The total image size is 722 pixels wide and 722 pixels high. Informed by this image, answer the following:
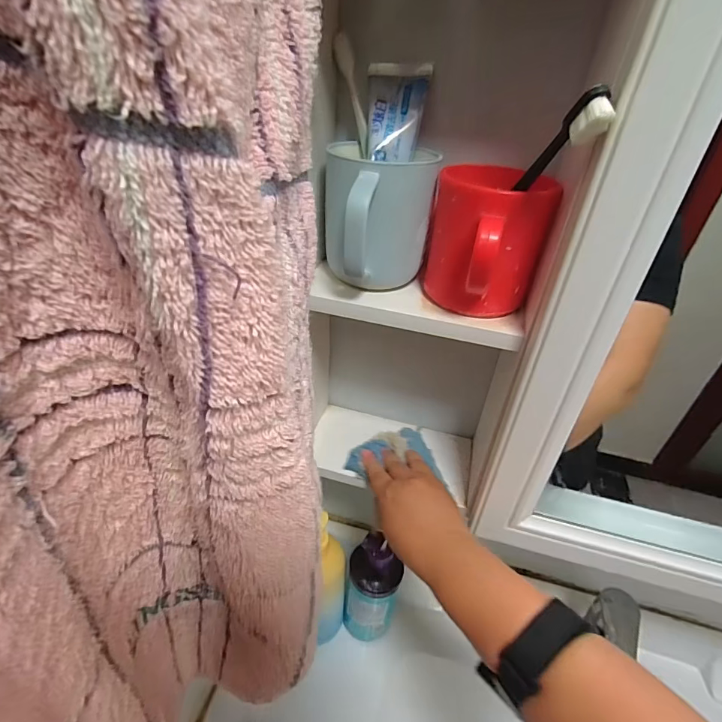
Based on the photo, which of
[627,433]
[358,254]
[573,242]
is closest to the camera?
[573,242]

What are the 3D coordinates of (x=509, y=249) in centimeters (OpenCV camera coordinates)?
(10.5, -7.9, 29.7)

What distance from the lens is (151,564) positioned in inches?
6.74

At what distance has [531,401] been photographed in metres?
0.317

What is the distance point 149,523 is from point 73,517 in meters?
0.042

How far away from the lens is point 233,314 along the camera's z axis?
94 millimetres

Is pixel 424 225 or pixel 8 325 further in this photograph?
pixel 424 225

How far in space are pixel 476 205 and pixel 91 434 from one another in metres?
0.260

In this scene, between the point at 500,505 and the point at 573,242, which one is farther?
the point at 500,505

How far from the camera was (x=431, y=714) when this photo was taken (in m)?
0.553

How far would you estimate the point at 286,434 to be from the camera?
0.413 ft

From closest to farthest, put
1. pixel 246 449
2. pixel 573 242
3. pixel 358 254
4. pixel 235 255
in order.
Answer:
pixel 235 255 → pixel 246 449 → pixel 573 242 → pixel 358 254

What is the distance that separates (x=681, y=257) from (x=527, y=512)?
125.0 cm

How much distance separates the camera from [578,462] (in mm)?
886

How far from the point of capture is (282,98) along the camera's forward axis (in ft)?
0.440

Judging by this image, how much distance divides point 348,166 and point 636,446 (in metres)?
1.961

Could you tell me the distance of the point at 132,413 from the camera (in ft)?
0.424

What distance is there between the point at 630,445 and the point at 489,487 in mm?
1777

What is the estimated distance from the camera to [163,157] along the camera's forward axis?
2.93 inches

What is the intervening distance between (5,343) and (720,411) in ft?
6.732

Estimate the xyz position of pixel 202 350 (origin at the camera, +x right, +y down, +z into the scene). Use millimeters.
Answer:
(-36, -2, 95)

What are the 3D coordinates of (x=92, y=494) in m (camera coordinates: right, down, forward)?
(-0.083, 0.042, 0.131)

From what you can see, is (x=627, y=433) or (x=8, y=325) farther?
(x=627, y=433)
